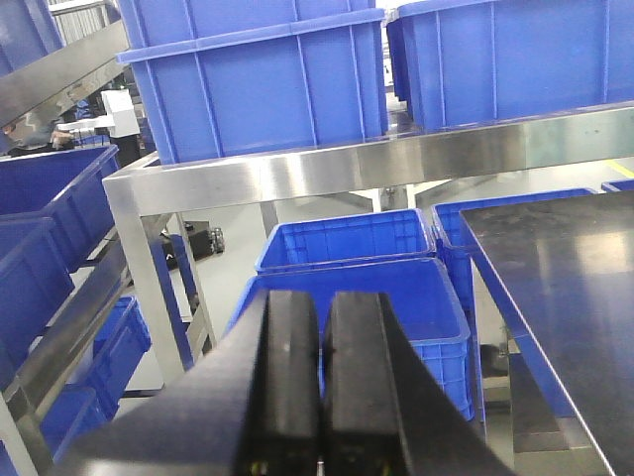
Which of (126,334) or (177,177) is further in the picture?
(126,334)

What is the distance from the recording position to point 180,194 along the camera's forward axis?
65.6 cm

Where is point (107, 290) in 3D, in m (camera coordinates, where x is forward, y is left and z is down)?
(1.079, 0.439, 0.163)

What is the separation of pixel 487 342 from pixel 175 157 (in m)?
0.474

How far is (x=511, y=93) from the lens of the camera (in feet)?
2.053

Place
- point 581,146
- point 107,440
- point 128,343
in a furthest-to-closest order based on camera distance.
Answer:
point 128,343 → point 581,146 → point 107,440

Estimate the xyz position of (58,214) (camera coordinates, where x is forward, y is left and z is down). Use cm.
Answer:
(106.8, 53.9, -0.2)

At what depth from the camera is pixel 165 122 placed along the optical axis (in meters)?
0.663

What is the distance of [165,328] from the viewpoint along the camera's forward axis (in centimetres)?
72.9

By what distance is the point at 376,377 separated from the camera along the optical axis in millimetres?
84

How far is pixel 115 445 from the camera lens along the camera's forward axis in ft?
0.200

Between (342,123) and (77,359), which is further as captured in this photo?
(77,359)

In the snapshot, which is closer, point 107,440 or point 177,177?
point 107,440

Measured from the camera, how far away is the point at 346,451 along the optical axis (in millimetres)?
75

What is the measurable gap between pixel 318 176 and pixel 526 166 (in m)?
0.255

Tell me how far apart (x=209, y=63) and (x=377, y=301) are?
0.586 metres

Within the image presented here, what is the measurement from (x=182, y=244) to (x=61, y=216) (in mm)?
414

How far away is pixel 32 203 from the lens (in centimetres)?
153.1

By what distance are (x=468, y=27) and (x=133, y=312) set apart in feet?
3.821

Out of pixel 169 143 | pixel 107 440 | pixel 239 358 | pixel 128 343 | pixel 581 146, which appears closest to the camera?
pixel 107 440

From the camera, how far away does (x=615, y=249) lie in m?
0.467

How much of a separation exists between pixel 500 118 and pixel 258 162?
317 millimetres

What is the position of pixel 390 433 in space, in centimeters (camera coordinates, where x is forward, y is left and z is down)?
(7.2, -1.2, 3.2)
